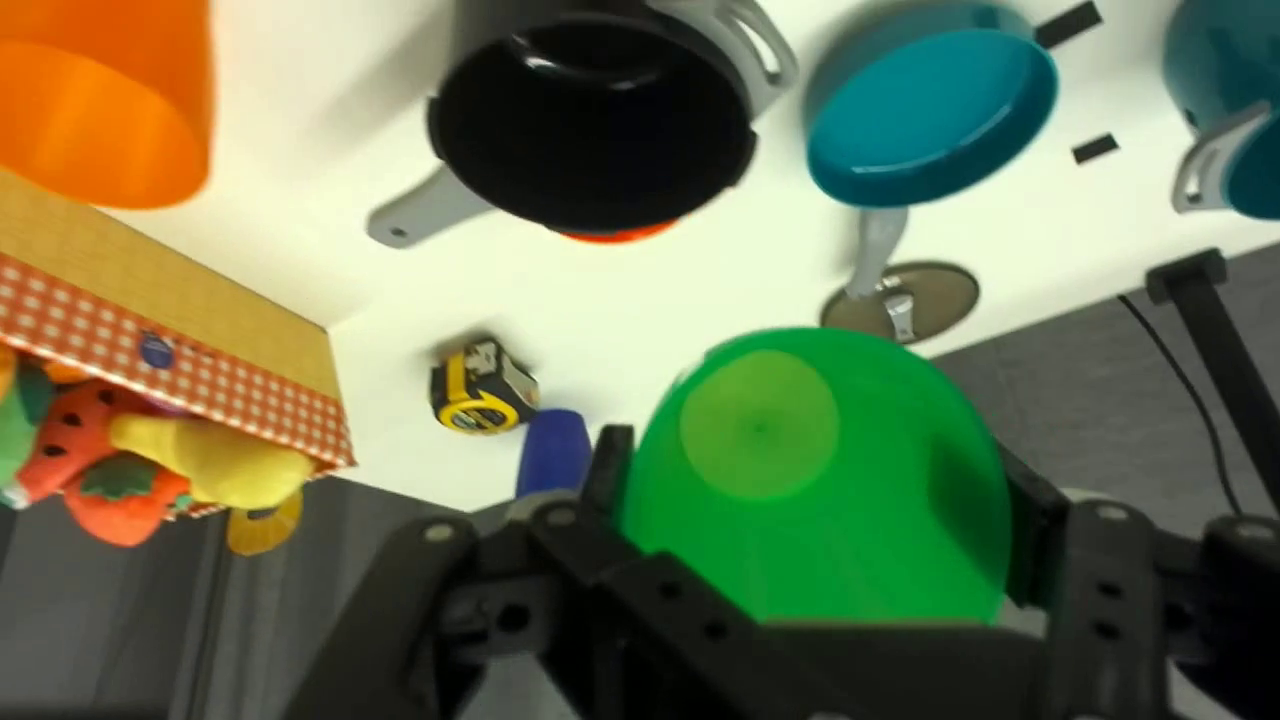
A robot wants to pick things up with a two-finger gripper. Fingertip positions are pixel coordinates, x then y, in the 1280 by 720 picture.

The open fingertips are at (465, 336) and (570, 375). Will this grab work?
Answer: No

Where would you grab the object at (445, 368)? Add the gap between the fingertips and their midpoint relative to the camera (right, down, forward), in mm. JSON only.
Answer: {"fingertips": [[424, 371], [547, 383]], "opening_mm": 90, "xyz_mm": [-116, 11, 543]}

